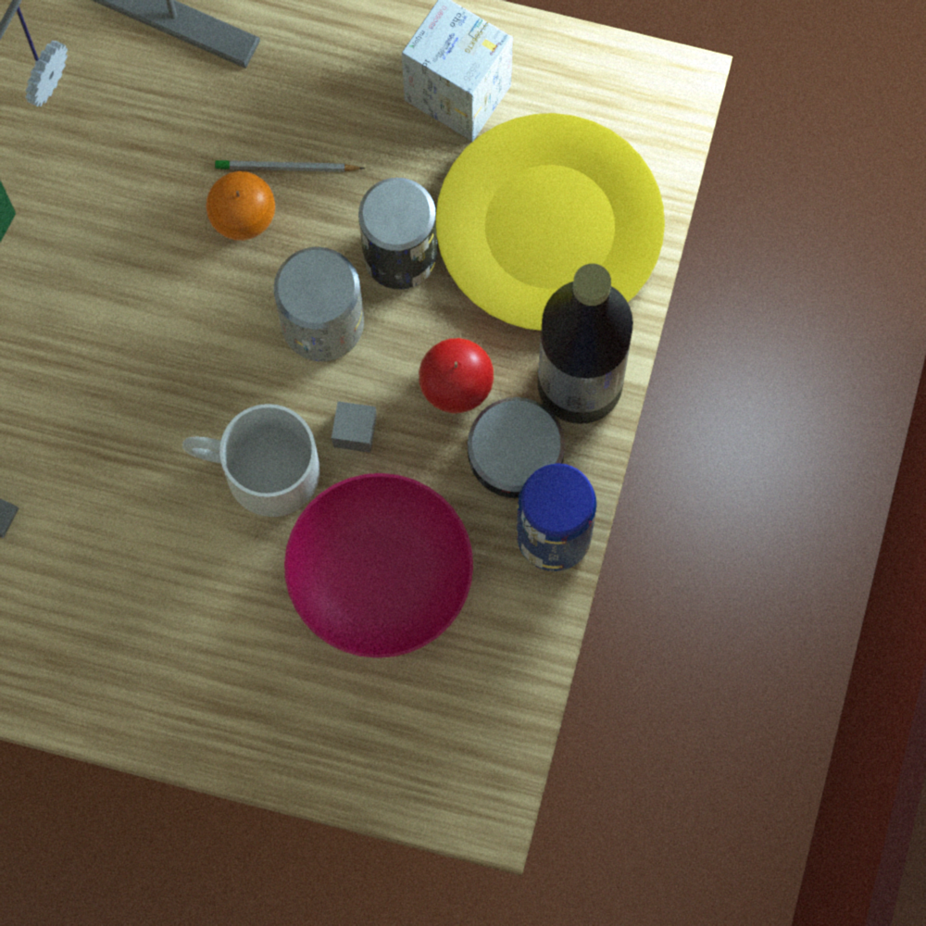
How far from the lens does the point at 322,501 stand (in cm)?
268.0

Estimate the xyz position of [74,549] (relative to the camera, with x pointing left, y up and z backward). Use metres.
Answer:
(0.340, -0.076, -2.706)

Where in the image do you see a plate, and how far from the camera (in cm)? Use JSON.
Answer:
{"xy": [546, 214], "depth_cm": 277.4}

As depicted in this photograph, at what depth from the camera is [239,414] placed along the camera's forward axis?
2.655m

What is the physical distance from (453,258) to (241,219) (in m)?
0.192

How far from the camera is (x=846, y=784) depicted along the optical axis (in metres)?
3.039

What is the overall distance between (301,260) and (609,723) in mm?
883

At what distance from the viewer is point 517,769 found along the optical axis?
2.657m

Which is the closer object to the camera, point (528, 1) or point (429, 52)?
point (429, 52)

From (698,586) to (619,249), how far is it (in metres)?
0.712

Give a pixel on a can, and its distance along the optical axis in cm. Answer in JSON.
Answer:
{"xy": [319, 304], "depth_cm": 264.4}

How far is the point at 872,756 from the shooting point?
2.832 metres

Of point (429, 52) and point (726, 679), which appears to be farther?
point (726, 679)

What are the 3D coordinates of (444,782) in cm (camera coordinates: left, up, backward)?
(1.6, -27.4, -265.5)

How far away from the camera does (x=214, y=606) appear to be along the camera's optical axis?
2693 mm

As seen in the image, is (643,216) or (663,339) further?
(663,339)

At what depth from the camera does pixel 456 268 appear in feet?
9.015

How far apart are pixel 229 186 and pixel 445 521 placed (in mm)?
355

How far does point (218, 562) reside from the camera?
2.703 metres
